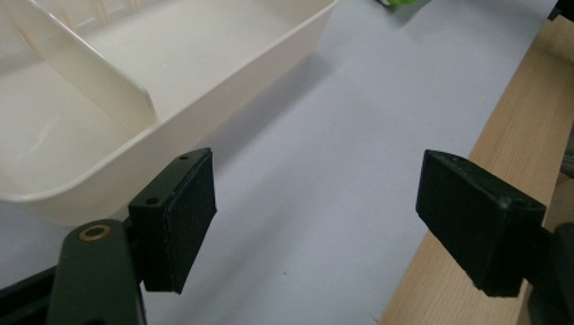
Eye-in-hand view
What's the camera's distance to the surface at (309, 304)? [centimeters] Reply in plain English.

In this image, the depth of the surface at (309, 304) is roughly 14.9 cm.

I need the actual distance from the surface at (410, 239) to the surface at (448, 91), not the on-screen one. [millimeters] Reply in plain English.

The distance from the surface at (410, 239) to the surface at (448, 91) is 149 mm.

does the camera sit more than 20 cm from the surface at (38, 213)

no

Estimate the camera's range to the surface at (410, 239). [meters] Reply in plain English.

The distance between the lens and the surface at (410, 239) is 0.177 m.

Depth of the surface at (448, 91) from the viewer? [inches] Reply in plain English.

The surface at (448, 91) lies at roughly 10.0 in from the camera.

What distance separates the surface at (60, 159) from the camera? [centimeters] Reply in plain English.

The camera sees the surface at (60, 159) at a depth of 16.1 cm.

